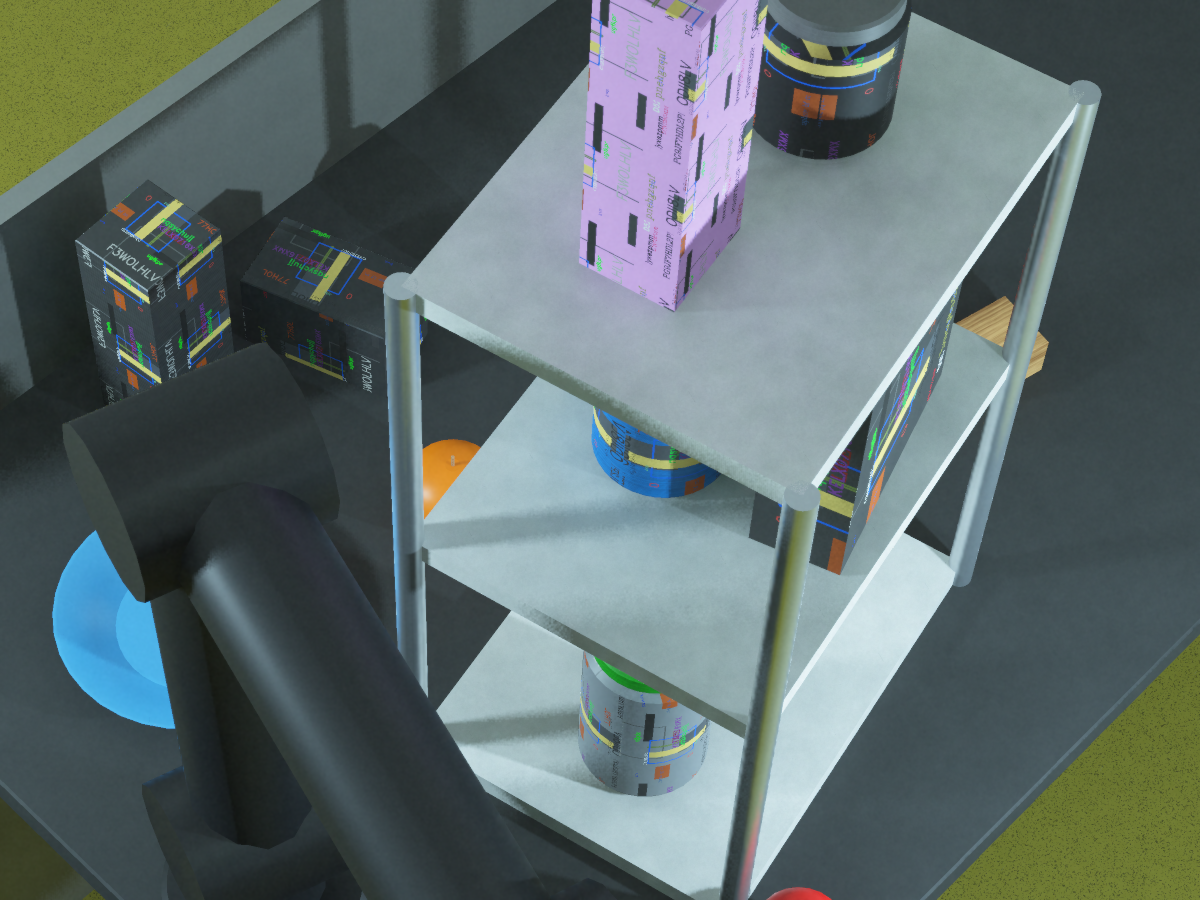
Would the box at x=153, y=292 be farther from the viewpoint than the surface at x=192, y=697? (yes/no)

yes

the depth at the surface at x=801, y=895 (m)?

1.90 meters

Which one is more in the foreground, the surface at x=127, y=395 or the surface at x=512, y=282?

the surface at x=512, y=282

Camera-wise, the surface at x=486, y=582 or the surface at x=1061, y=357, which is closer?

the surface at x=486, y=582

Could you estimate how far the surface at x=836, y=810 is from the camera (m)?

2.00 meters

